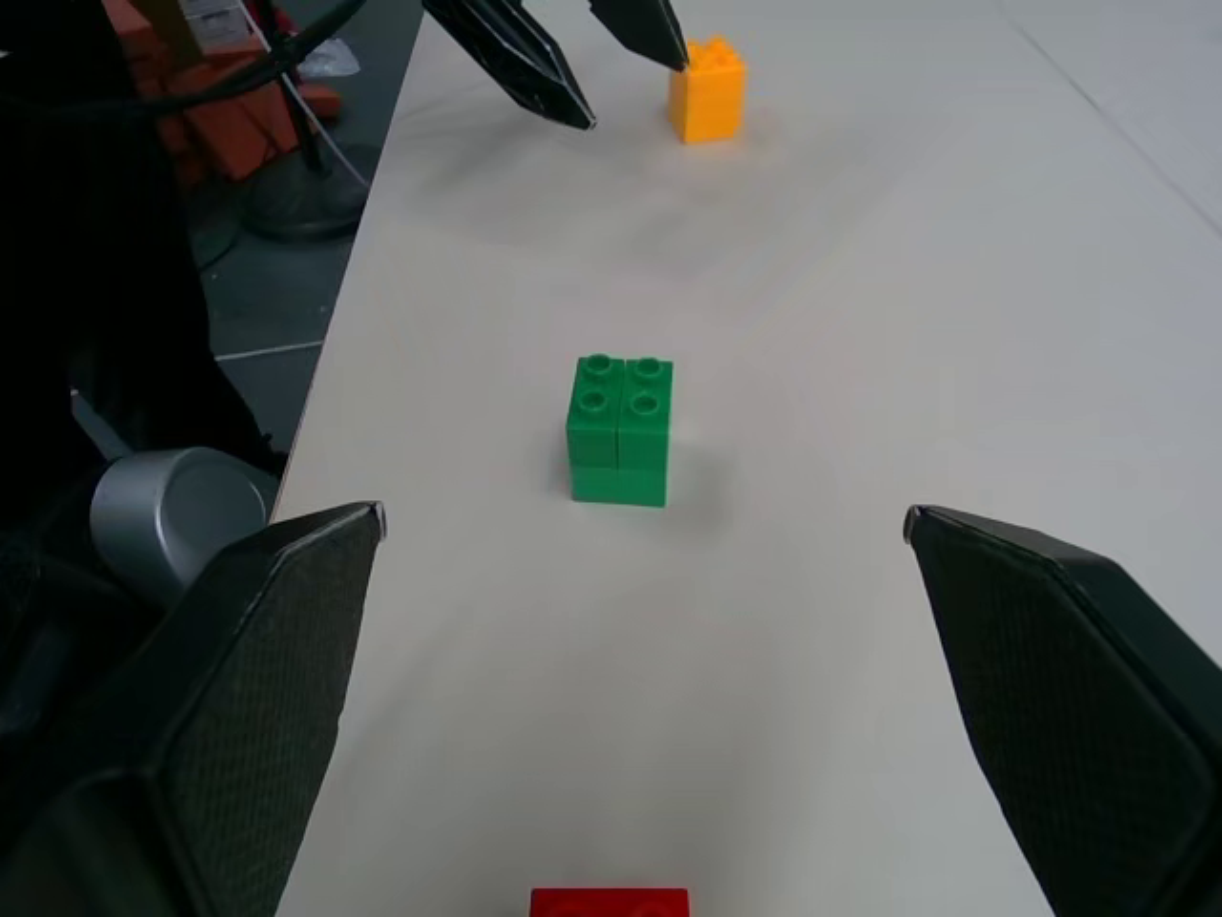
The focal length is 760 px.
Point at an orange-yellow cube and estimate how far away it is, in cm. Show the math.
Position in the image: (711, 90)
Edge pixels: (671, 89), (745, 89)
Size in the image = 745 - 671 = 74 px
Real size ≈ 3.7 cm
Distance from the camera = focal length × real size / size in the image = 760 × 3.7 / 74 = 38.0 cm
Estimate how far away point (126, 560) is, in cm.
34.9
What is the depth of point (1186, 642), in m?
0.06
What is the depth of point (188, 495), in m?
0.37
